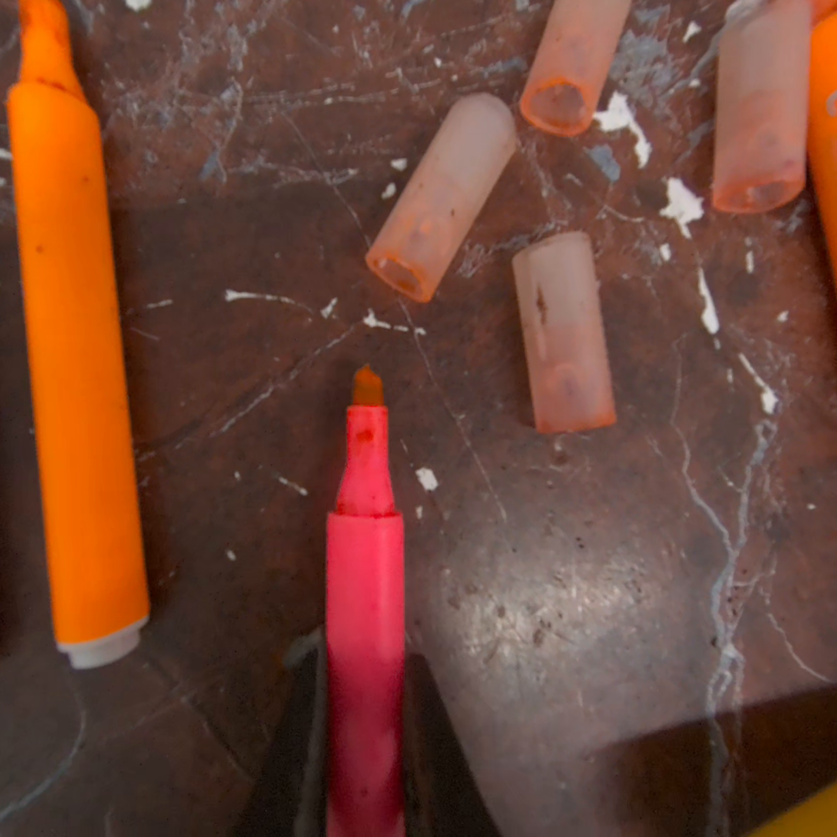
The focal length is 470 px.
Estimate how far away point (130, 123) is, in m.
0.10
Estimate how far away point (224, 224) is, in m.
0.10
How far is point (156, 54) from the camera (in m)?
0.10
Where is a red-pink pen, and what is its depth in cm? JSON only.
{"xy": [365, 579], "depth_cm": 8.1}
